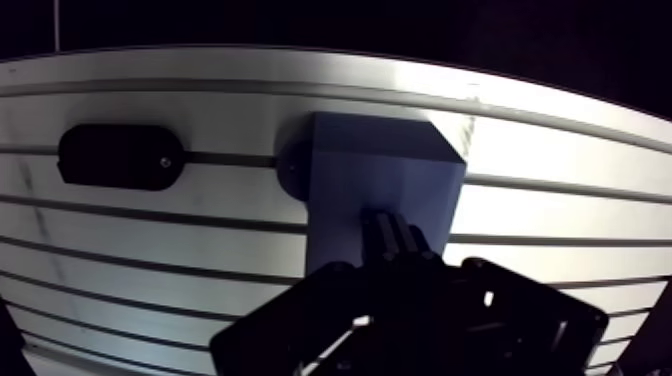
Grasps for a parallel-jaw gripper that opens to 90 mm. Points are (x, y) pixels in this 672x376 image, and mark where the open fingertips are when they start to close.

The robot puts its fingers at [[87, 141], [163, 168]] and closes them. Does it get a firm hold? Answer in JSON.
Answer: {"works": false, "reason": "too_narrow"}

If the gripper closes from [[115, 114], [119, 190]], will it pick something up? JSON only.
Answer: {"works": true}

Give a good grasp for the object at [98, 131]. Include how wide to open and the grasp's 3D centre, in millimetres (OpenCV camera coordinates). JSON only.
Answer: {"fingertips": [[115, 110], [125, 195]], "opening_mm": 66, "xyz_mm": [-143, -26, 244]}

